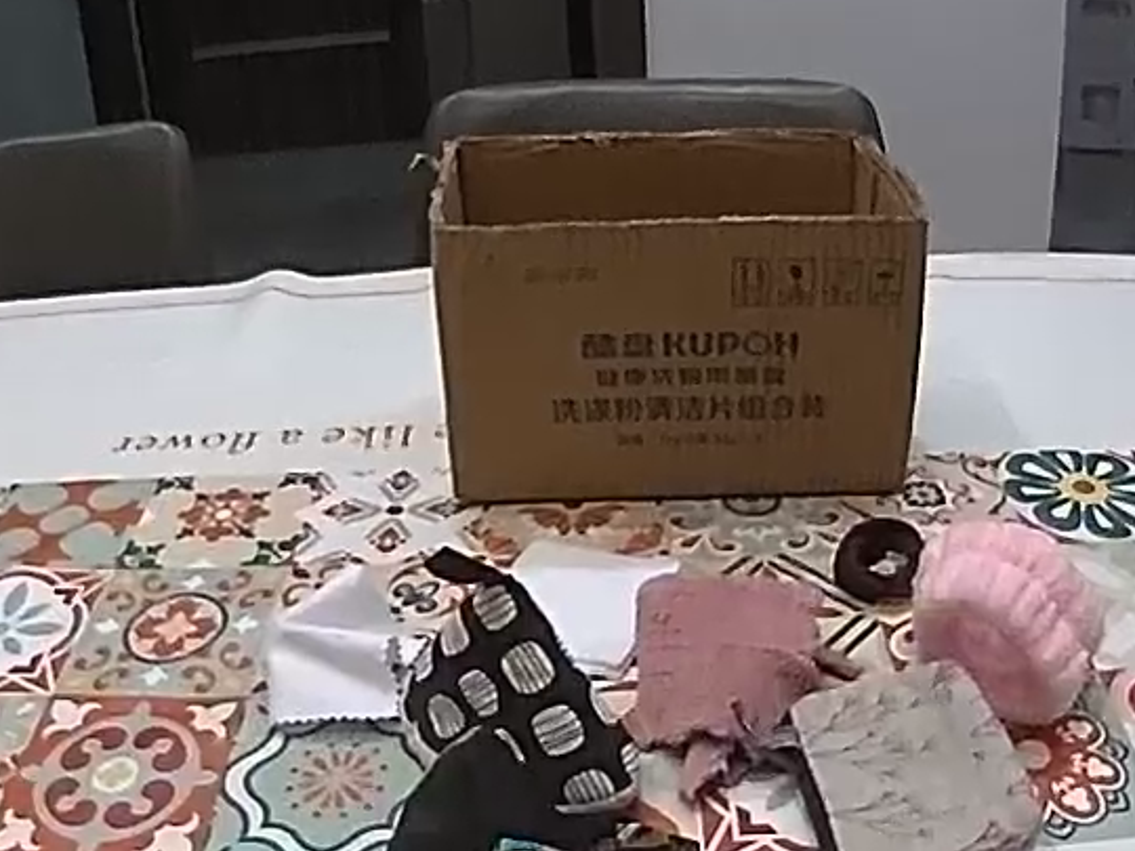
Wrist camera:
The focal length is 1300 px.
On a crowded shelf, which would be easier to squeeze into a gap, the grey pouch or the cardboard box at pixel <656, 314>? the grey pouch
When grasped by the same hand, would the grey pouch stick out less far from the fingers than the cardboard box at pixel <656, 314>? yes
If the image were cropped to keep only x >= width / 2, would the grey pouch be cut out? no
